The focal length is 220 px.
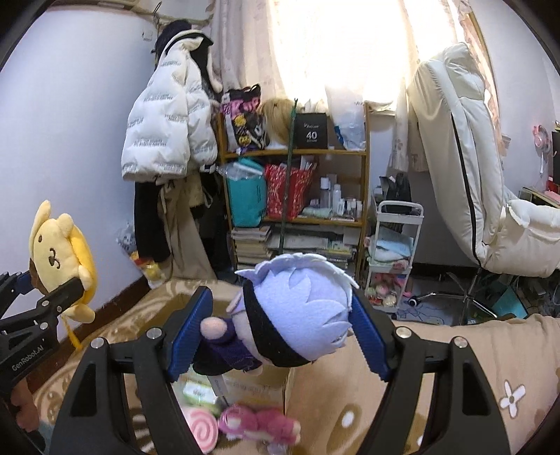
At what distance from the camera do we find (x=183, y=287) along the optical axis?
1.954ft

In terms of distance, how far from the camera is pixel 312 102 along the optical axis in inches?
35.15

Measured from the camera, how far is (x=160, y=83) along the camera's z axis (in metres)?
0.649

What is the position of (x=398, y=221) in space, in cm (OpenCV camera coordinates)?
(45.5, -4.1, 73.4)

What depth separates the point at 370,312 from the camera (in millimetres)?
82

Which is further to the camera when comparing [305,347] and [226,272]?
[226,272]

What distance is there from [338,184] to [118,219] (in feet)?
4.057

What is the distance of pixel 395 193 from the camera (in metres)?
0.722

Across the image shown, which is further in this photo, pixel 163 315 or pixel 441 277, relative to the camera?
pixel 441 277

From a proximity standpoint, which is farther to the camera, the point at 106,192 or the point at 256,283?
the point at 106,192

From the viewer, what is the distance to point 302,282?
92 mm

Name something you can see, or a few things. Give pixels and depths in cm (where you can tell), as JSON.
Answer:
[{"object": "pink plush", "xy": [259, 424]}, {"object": "white puffer jacket", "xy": [161, 130], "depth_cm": 67.7}, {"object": "wooden shelf", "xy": [298, 151], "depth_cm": 89.5}, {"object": "white chair", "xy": [466, 158]}, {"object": "beige patterned bedspread", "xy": [528, 367]}]

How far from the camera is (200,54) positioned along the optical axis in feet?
2.674

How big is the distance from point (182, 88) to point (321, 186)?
2.650 ft

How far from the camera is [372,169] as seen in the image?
3.493 ft

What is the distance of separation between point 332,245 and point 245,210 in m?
0.471

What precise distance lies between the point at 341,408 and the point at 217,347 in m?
0.303

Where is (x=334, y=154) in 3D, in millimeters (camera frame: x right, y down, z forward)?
(306, -427, 1111)
